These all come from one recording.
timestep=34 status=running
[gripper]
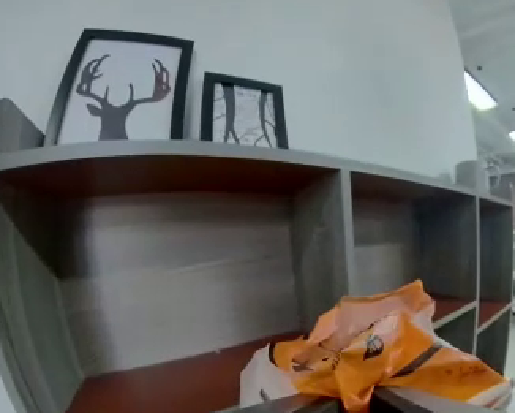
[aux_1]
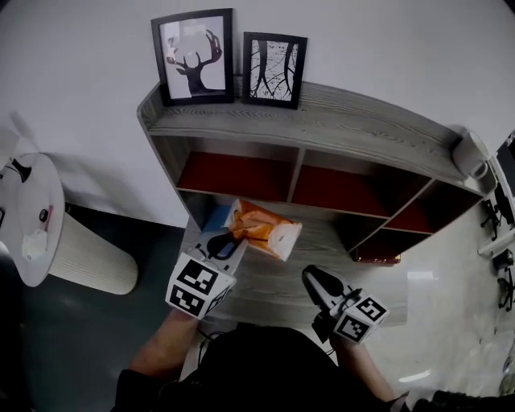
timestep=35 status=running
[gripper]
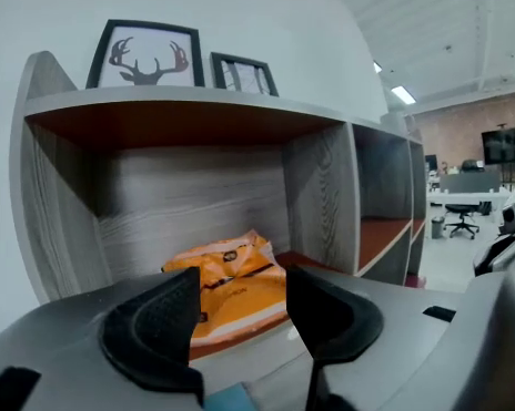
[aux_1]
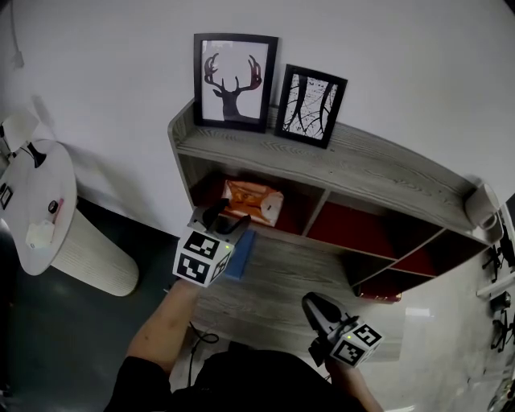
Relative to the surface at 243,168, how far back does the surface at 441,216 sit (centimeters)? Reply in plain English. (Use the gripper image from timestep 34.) That's about 15.0 centimeters.
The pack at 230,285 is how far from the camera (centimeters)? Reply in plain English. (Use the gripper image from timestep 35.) The pack at 230,285 sits about 13.6 centimeters away.
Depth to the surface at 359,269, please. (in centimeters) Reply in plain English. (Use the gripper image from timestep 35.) Looks like 22.7 centimeters.
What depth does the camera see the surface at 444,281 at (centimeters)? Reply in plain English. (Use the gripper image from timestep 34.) Its depth is about 35.8 centimeters.
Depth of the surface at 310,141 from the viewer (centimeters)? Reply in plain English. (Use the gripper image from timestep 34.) Close to 37.9 centimeters.
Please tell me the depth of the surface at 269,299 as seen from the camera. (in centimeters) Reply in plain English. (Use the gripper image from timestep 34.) It's roughly 32.2 centimeters from the lens.
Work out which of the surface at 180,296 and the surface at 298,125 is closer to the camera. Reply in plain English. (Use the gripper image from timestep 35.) The nearer one is the surface at 180,296.
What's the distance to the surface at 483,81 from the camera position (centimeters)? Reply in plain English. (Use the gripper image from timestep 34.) 173.3 centimeters from the camera.
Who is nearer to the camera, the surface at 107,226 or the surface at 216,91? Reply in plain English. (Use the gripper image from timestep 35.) Pretty sure it's the surface at 216,91.
